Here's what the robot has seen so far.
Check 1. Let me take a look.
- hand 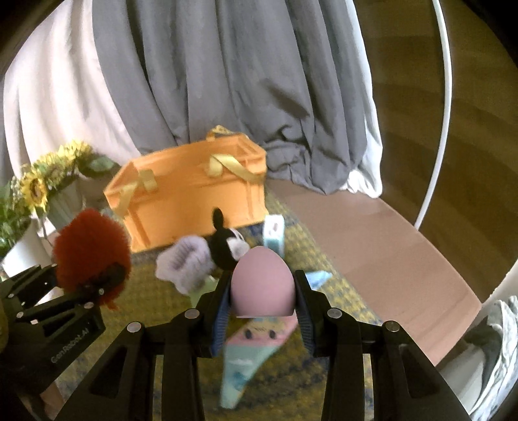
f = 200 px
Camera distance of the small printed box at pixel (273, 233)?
Around 264 mm
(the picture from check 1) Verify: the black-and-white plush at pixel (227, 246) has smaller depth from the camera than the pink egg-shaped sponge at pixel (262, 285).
No
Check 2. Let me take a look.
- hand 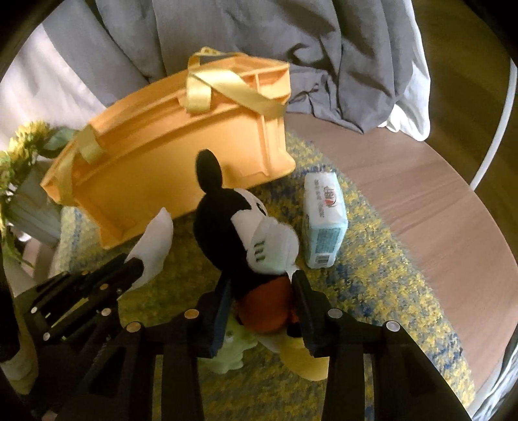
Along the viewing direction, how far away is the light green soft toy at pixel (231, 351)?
Around 119 mm
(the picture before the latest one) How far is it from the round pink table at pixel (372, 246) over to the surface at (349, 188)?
Around 217 mm
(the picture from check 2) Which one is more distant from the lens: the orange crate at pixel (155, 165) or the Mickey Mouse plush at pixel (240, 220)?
The orange crate
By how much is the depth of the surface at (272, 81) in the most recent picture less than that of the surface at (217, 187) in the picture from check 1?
184 mm
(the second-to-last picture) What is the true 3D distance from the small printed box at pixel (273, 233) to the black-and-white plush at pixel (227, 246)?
Around 65 mm
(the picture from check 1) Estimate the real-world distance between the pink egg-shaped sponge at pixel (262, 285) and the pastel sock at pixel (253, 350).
Around 115 mm
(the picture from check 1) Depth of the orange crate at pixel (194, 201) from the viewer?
Around 331 mm
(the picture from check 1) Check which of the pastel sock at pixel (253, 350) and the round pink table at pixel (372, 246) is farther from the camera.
The round pink table
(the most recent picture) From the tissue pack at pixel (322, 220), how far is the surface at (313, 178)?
Around 38 mm
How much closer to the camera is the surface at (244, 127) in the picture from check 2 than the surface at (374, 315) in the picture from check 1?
34 mm
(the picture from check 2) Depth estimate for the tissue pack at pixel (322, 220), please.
Around 124 mm
